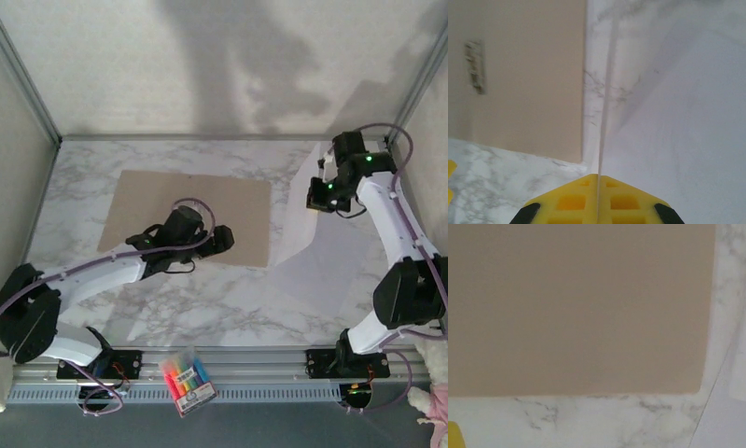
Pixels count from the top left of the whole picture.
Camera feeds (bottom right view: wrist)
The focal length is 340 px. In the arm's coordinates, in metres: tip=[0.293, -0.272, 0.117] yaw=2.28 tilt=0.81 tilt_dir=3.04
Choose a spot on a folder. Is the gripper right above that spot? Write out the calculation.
Folder: at (528, 260)
Spot straight below the gripper: (515, 392)
Gap right in the image: about 0.006 m
Gap up in the image: about 0.070 m
Image right, in the arm's axes = (cos(yaw), sin(yaw)) = (cos(2.28), sin(2.28)) = (-0.651, 0.759)
Image up, in the arm's axes = (-sin(yaw), cos(yaw)) = (-0.759, -0.651)
Move = gap right * image right + gap up * image up = 0.006 * (-0.651, 0.759) + 0.070 * (-0.759, -0.651) = (-0.057, -0.041) m
Goal = tip + move = (0.293, -0.272) + (-0.057, -0.041) = (0.236, -0.313) m
Length of the move = sqrt((-0.057)^2 + (-0.041)^2) = 0.070 m
Lined up (within 0.02 m)? 0.070 >= 0.02, so no
